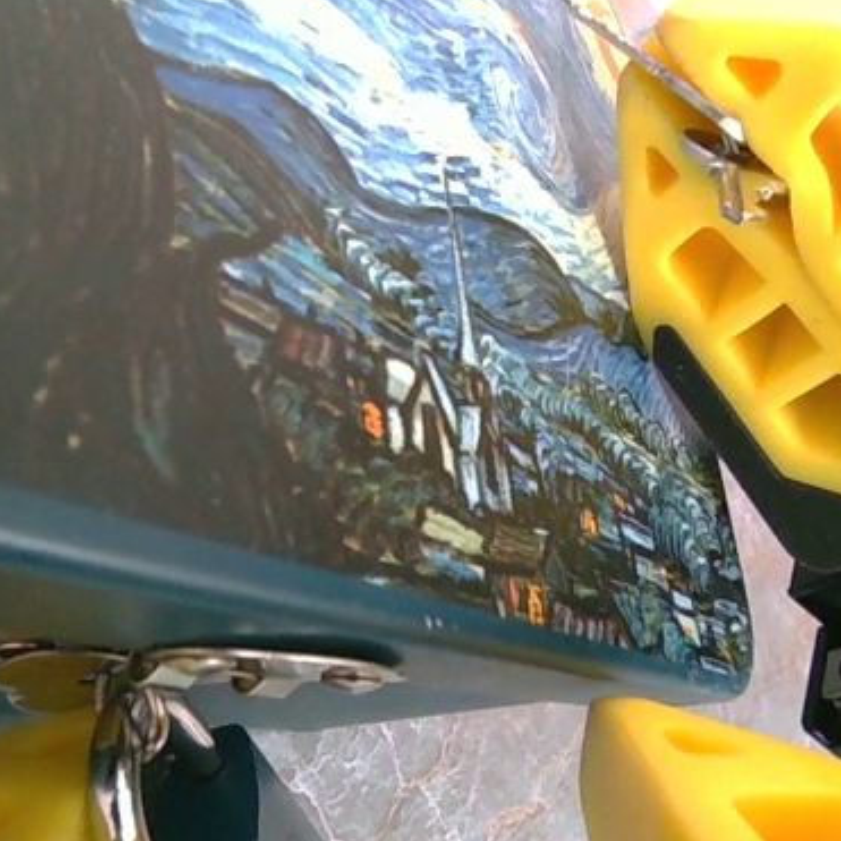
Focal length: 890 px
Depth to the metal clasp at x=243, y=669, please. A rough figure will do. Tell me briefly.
About 0.07 m from the camera.
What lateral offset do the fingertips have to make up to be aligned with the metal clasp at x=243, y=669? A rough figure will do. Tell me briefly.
0.01 m to the left.
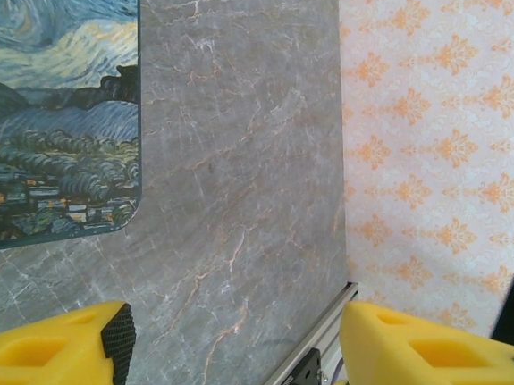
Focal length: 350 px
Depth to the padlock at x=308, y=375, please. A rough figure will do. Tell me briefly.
About 0.44 m from the camera.
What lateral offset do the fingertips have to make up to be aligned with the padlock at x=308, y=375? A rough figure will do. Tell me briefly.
0.09 m to the right.
